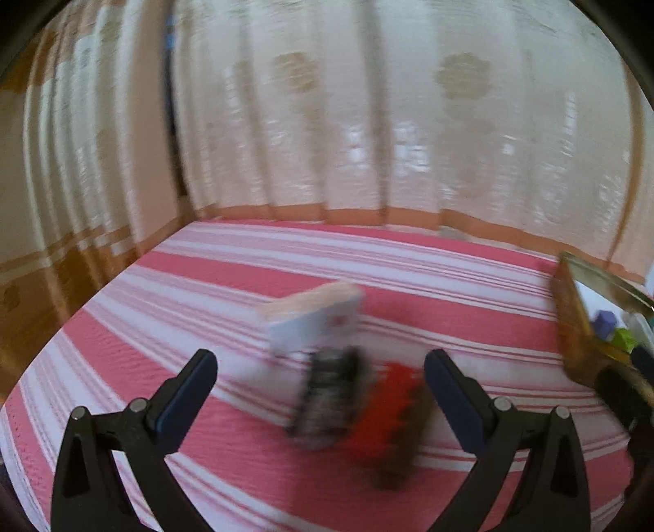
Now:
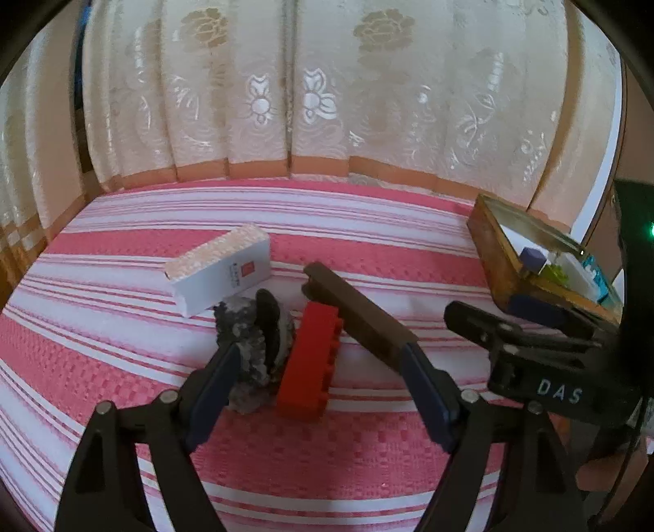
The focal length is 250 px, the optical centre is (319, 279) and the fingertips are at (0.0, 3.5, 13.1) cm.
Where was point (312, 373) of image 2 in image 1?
[383, 422]
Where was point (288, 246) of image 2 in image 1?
[378, 301]
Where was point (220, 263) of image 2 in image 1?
[314, 314]
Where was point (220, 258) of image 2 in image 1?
[314, 309]
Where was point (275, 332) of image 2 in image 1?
[357, 383]
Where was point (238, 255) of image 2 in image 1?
[331, 308]
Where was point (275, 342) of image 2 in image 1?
[355, 391]
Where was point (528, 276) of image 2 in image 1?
[597, 343]
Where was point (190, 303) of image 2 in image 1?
[282, 344]
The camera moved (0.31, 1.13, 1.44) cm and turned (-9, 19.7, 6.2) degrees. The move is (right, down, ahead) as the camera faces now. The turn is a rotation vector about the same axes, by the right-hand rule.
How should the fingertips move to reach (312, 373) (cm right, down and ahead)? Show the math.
Match in image 1: (383, 422)
Lens distortion: too large to triangulate
Estimated depth: about 11.5 cm
Right of the camera: about -0.4 cm
Down from the camera: about 4.5 cm
Offset = (right, down, depth) - fingertips = (-0.4, 4.5, 11.5) - (0.0, 3.5, 13.1) = (-0.4, 1.0, -1.6) cm
Between the fingers? yes
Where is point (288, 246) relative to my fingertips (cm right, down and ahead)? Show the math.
Match in image 1: (378, 301)
Lens distortion: too large to triangulate
Estimated depth: about 23.8 cm
Right of the camera = (x - centre x) * depth / focal length = (288 - 319) * 23.8 / 250 = -3.0 cm
Down from the camera = (y - centre y) * depth / focal length = (246 - 279) * 23.8 / 250 = -3.1 cm
Offset = (right, down, depth) - fingertips = (-3.0, -3.1, 23.8) - (0.0, 3.5, 13.1) = (-3.0, -6.6, 10.7) cm
Between the fingers? no
